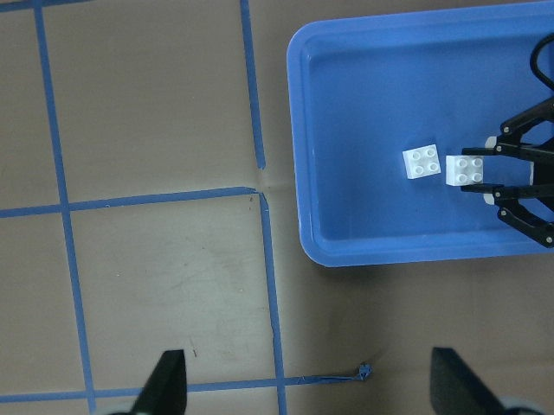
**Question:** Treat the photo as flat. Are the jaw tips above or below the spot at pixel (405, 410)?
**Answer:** above

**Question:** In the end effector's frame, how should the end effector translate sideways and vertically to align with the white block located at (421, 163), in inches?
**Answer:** 5.6 in to the right; 3.0 in up

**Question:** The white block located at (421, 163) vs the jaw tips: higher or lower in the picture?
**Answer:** higher

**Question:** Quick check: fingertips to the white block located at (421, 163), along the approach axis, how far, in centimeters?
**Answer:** approximately 29.3 cm

